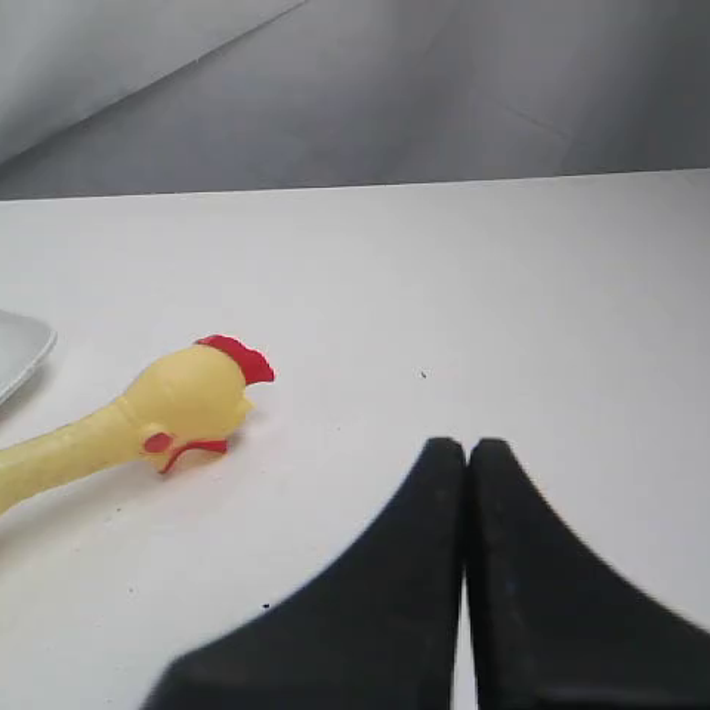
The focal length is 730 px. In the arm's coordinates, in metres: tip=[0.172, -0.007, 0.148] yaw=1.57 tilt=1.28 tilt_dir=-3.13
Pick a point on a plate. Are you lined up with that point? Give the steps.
Plate: at (19, 340)
Where the gripper would land if lowered straight down: below the image
Error right in the image ≈ -0.270 m
Error up in the image ≈ 0.277 m
Image right, in the arm's axes = (cos(yaw), sin(yaw)) = (cos(1.57), sin(1.57)) = (0.001, 1.000)
Image up, in the arm's axes = (-sin(yaw), cos(yaw)) = (-1.000, 0.001)
Move = error right × image right + error up × image up = -0.270 × (0.001, 1.000) + 0.277 × (-1.000, 0.001) = (-0.277, -0.270) m
New position = tip + move = (0.172, -0.007) + (-0.277, -0.270) = (-0.105, -0.277) m
Length of the move = √((-0.277)² + (-0.270)²) = 0.387 m
Lined up (within 0.02 m)? 0.387 ≥ 0.02, so no
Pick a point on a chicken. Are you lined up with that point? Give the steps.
Chicken: at (187, 403)
Where the gripper would land if lowered straight down: below the image
Error right in the image ≈ -0.134 m
Error up in the image ≈ 0.183 m
Image right, in the arm's axes = (cos(yaw), sin(yaw)) = (cos(1.57), sin(1.57)) = (0.001, 1.000)
Image up, in the arm's axes = (-sin(yaw), cos(yaw)) = (-1.000, 0.001)
Move = error right × image right + error up × image up = -0.134 × (0.001, 1.000) + 0.183 × (-1.000, 0.001) = (-0.183, -0.134) m
New position = tip + move = (0.172, -0.007) + (-0.183, -0.134) = (-0.011, -0.141) m
Length of the move = √((-0.183)² + (-0.134)²) = 0.227 m
Lined up (within 0.02 m)? 0.227 ≥ 0.02, so no
